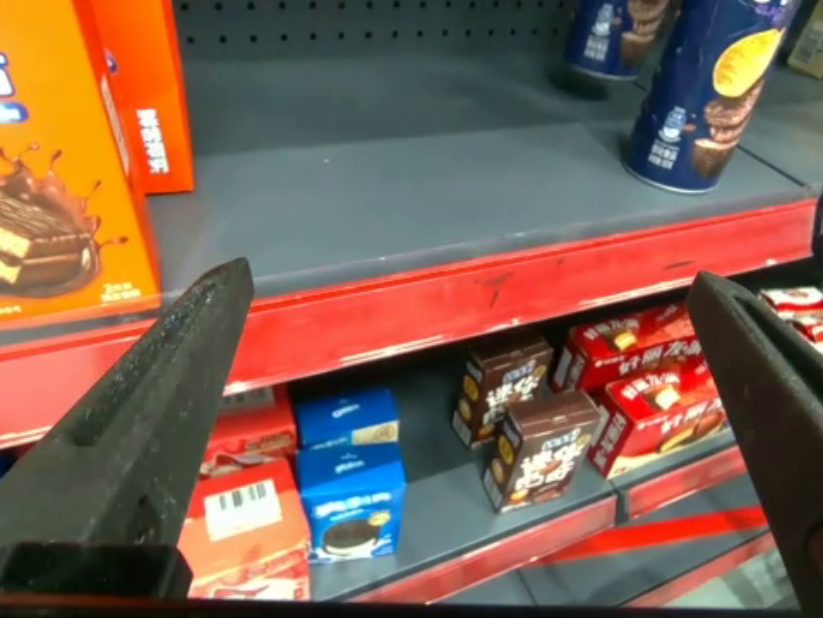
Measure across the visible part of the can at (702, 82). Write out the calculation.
Actual size ~ 6.3 cm
Opposite edges: (659, 64), (753, 105)
Size in the image = sqrt((753 - 659)**2 + (105 - 64)**2) = 103 px
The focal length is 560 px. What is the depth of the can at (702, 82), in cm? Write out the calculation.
Distance = focal length * actual size / size in the image = 560 * 6.3 / 103 = 34.3 cm
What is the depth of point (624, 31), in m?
0.438
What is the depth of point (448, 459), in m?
0.687
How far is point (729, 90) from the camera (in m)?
0.332
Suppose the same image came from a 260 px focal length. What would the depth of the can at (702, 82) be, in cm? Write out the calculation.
Distance = focal length * actual size / size in the image = 260 * 6.3 / 103 = 15.9 cm
